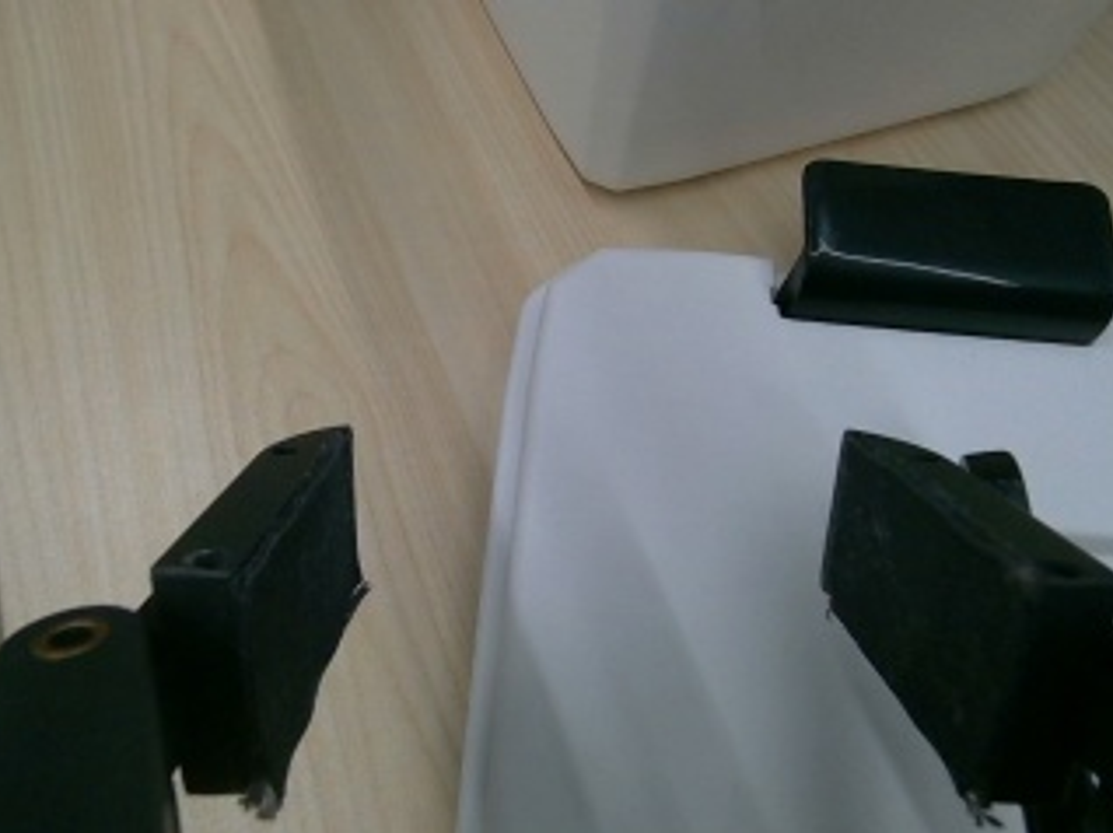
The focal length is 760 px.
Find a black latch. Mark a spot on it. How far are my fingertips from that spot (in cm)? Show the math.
Where the fingertips would meet: pixel (577, 463), depth ≈ 11.2 cm
Black latch: pixel (953, 246), depth ≈ 15.9 cm
Ahead = object depth - fingertip depth = 15.9 - 11.2 = 4.7 cm
Right of the fingertips ≈ 8.3 cm
Down from the fingertips ≈ -4.3 cm
Straight-line distance = sqrt(ahead^2 + right^2 + down^2) = sqrt(4.7^2 + 8.3^2 + (-4.3)^2) = 10.5 cm
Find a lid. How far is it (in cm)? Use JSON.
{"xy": [722, 526], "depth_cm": 14.7}
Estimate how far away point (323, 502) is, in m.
0.087
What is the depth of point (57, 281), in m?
0.199
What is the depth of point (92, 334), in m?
0.193
